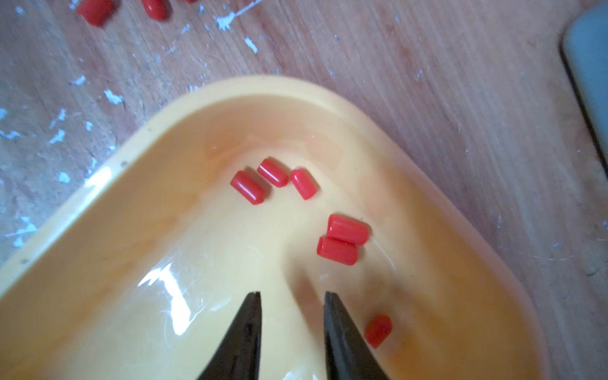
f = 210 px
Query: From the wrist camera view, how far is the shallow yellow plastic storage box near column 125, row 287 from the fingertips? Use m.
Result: Distance is 0.101 meters.
